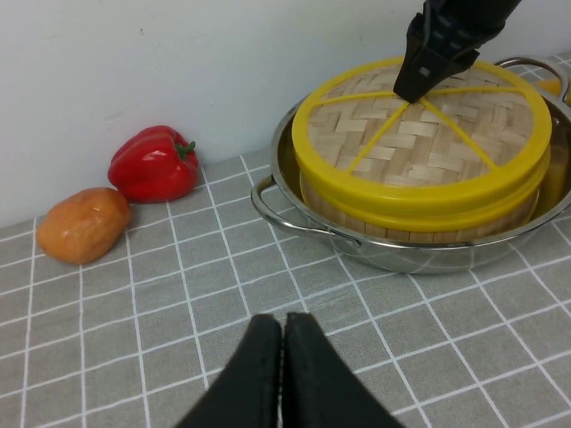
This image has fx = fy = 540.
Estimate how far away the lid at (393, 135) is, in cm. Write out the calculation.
True size ~ 20.6 cm
Edges: (292, 131), (548, 143)
Size in the image = sqrt((548 - 292)**2 + (143 - 131)**2) = 256 px
Distance = focal length * true size / size in the image = 540 * 20.6 / 256 = 43.5 cm
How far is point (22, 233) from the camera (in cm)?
57.3
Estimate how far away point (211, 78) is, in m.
0.559
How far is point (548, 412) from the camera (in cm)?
35.8
